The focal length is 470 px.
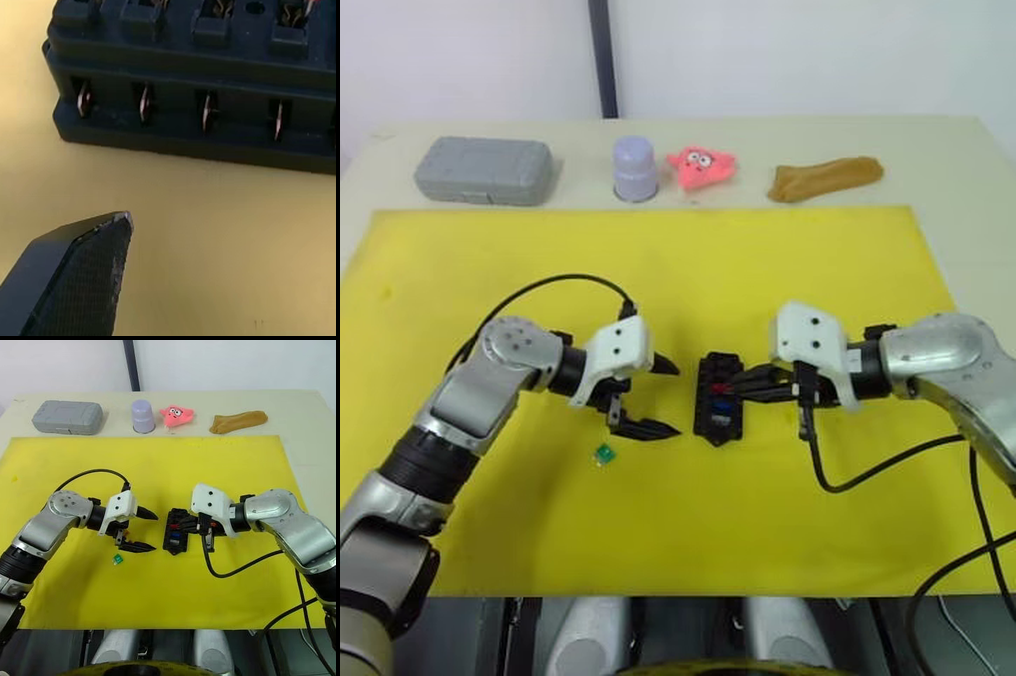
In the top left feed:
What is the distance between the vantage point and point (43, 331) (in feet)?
0.216

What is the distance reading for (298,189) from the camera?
0.116 m

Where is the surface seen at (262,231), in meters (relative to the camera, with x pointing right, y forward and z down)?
(0.023, 0.110, 0.015)

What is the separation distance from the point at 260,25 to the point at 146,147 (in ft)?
0.137

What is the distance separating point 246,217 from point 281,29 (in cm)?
4.5

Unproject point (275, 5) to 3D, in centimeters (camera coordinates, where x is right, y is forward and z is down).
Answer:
(2.6, 11.1, -3.9)

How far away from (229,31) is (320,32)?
21 millimetres

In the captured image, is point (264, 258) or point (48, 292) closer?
point (48, 292)

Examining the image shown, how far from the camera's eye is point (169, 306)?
0.101m

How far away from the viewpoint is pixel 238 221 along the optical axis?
11.2cm

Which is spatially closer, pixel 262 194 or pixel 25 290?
pixel 25 290

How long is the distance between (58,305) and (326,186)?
0.241ft

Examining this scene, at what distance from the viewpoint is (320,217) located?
0.111m

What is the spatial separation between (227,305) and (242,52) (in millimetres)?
56

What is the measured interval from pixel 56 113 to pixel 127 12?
0.033 meters

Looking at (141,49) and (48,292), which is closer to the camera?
(48,292)

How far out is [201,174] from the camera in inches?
4.74

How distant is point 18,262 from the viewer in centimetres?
7.4

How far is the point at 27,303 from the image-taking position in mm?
66

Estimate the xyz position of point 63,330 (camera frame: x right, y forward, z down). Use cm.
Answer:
(-1.5, 7.1, 2.4)

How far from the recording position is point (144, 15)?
0.106 metres
